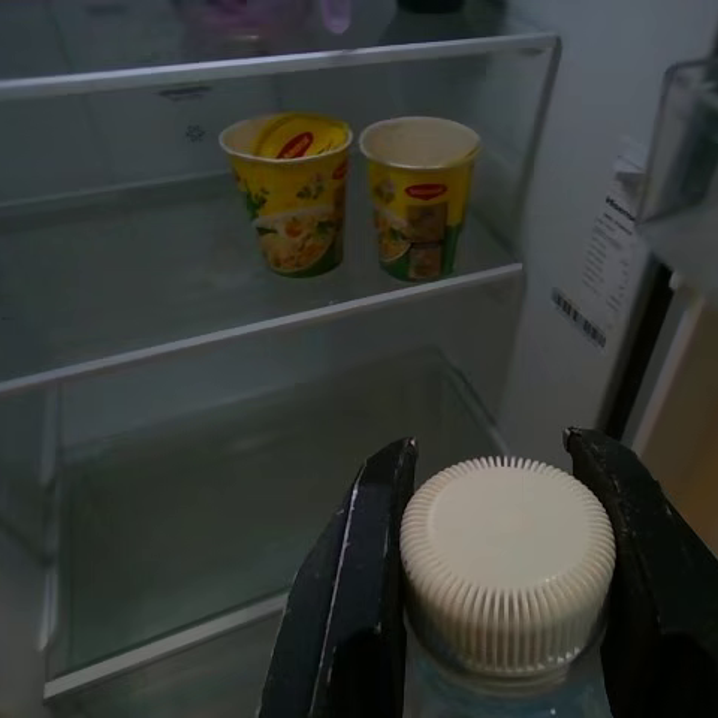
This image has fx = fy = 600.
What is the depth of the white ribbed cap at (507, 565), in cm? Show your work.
Physical span ~ 3.0 cm
Edge pixels: (507, 458), (507, 675)
Span in pixels = 675 - 458 = 217 px
Depth = focal length * physical span / span in pixels = 600 * 3.0 / 217 = 8.3 cm
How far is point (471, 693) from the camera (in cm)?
7.7
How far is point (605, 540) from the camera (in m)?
0.08
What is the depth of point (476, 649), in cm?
7.1
